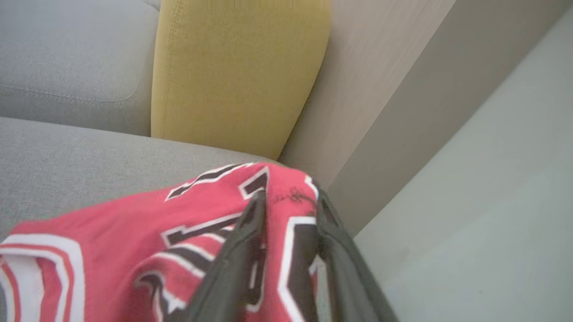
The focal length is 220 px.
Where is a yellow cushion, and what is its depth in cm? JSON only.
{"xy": [237, 71], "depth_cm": 39.1}
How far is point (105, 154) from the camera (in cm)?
28.5
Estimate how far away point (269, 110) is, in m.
0.468
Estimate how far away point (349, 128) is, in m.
0.409
